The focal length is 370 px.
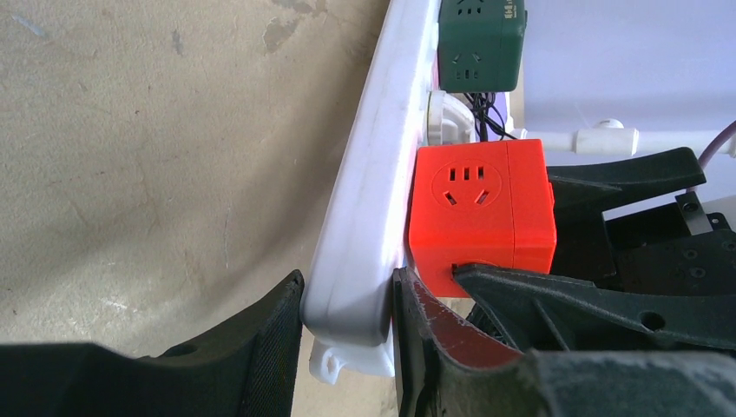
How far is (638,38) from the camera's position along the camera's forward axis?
59.6cm

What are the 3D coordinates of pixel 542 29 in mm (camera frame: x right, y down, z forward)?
(305, -329, 667)

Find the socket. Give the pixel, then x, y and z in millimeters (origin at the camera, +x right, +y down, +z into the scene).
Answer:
(483,213), at (46, 1, 157)

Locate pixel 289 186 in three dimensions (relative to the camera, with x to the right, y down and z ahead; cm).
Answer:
(-5.3, -1.6, 23.6)

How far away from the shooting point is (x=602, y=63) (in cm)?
63.6

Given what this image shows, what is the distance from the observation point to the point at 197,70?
181mm

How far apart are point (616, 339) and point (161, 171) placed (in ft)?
0.731

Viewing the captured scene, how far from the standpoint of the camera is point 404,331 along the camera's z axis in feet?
0.362

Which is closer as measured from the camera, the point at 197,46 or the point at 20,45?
the point at 20,45

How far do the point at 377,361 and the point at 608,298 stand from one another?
103 mm

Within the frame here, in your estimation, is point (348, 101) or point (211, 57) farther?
point (348, 101)

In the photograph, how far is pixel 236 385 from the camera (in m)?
0.064

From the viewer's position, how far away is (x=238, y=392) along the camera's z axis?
0.209 feet

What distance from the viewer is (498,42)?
0.812ft

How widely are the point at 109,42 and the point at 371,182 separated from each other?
0.397 feet

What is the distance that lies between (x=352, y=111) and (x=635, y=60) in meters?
0.582

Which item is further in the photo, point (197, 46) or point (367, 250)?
point (197, 46)

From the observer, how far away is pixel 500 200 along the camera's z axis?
158 millimetres
